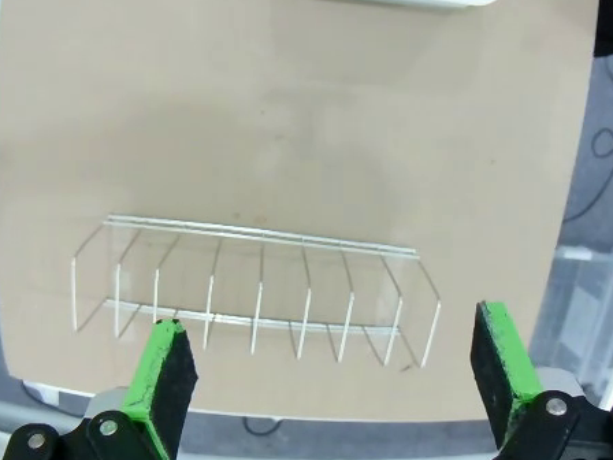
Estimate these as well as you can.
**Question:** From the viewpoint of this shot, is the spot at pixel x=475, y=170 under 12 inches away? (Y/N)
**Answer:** N

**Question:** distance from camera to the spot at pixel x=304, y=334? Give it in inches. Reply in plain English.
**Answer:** The camera is separated from the spot at pixel x=304, y=334 by 19.3 inches.

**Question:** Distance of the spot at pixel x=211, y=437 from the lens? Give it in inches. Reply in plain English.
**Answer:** Looking through the camera, the spot at pixel x=211, y=437 is about 68.7 inches away.

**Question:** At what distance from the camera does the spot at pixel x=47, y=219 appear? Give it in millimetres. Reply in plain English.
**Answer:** From the viewpoint of this photo, the spot at pixel x=47, y=219 is 459 millimetres away.

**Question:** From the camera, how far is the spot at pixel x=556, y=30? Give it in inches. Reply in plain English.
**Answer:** Seen from the camera, the spot at pixel x=556, y=30 lies at a depth of 16.3 inches.

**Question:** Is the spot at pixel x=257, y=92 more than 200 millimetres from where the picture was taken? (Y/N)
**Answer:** Y

